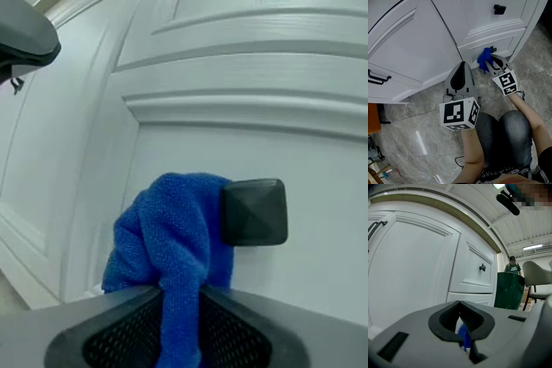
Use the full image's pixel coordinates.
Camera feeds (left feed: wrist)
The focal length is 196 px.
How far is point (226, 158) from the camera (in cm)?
11.2
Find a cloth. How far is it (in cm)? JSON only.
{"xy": [173, 237], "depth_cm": 9.8}
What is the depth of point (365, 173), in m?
0.08
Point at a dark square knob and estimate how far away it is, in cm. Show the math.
Pixel: (256, 212)
Opposite edges: (220, 212), (286, 212)
Size in the image = 286 - 220 = 66 px
Physical size ≈ 3.0 cm
Distance from the camera = focal length · physical size / size in the image = 196 · 3.0 / 66 = 8.9 cm
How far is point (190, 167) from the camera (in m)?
0.12
